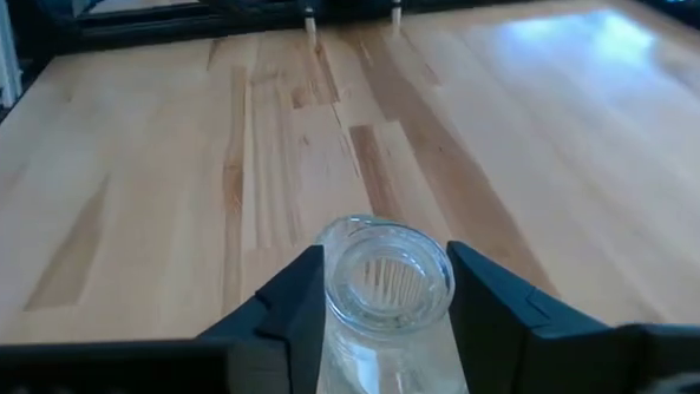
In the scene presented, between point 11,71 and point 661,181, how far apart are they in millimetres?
582

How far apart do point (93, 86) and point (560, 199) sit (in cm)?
44.9

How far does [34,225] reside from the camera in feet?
0.862

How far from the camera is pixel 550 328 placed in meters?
0.061

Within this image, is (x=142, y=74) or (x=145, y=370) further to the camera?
(x=142, y=74)

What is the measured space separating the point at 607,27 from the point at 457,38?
17.7 centimetres

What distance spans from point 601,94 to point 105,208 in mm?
422

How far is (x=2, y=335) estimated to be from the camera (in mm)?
207

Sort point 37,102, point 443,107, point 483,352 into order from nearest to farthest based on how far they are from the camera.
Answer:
point 483,352, point 443,107, point 37,102

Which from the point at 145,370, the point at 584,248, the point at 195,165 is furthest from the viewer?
the point at 195,165

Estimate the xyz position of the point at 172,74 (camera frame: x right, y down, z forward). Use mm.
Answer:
(-189, -130, 406)

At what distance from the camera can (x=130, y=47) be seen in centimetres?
46.1

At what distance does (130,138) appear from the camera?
0.329 metres

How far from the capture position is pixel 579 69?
38.0 centimetres

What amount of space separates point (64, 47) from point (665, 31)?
69.1 cm

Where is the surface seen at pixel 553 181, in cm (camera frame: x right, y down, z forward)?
(14.5, -1.1, 27.3)

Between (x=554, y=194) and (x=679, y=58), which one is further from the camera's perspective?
(x=679, y=58)

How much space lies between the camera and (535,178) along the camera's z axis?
276mm

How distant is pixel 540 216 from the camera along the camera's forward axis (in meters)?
0.251

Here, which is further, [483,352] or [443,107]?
[443,107]

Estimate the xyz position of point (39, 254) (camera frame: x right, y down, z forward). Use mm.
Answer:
(-201, 37, 245)

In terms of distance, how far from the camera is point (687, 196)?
258 mm

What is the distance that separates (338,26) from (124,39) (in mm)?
258
